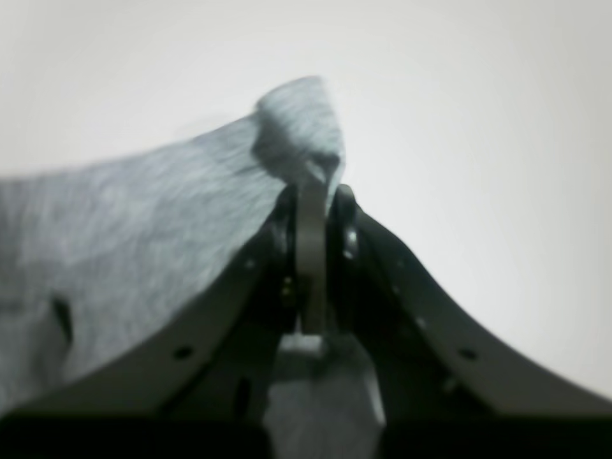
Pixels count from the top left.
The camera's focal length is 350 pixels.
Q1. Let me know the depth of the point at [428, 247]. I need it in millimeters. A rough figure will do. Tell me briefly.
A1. Somewhere near 153 mm.

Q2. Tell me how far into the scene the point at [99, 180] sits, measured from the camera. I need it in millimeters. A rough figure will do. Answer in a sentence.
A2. The camera is 137 mm from the point at [99, 180].

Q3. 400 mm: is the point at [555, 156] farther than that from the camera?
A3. no

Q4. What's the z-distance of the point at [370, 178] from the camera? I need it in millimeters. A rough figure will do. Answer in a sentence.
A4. It's about 153 mm away.

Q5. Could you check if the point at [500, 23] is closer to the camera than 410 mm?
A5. yes

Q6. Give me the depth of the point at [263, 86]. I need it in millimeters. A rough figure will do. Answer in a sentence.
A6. The point at [263, 86] sits about 151 mm away.

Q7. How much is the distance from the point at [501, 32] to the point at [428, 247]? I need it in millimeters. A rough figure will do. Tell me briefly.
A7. Close to 123 mm.

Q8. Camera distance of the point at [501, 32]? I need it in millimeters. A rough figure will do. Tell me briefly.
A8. Depth: 172 mm.

